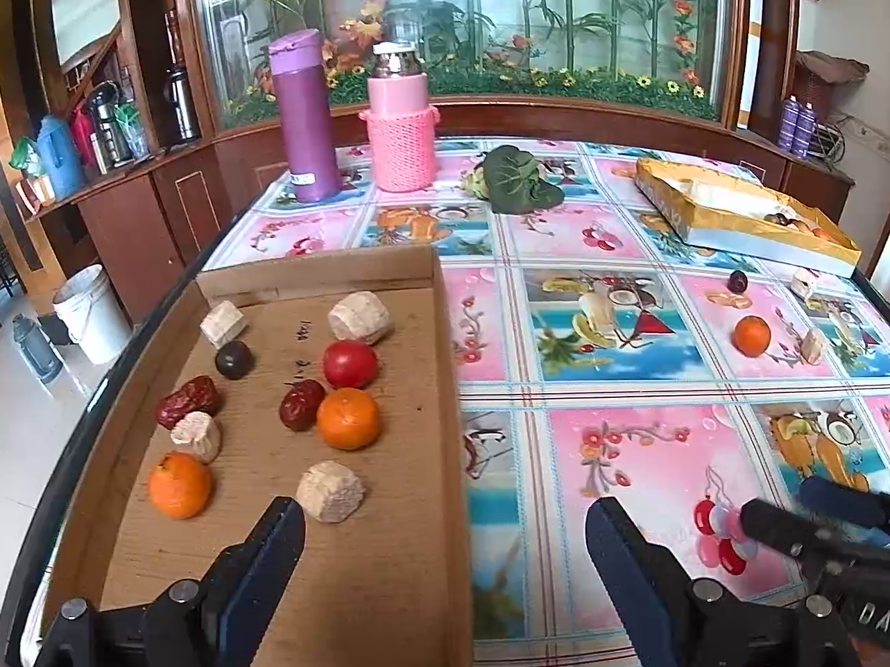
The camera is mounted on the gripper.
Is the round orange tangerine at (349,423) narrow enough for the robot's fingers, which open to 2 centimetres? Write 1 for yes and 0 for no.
0

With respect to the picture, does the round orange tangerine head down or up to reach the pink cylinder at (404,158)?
Up

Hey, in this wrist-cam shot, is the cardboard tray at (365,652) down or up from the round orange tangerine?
Down

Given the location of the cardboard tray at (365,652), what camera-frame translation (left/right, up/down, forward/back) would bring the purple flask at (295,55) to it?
Right: 13.3 centimetres, then down: 48.1 centimetres, then back: 19.5 centimetres

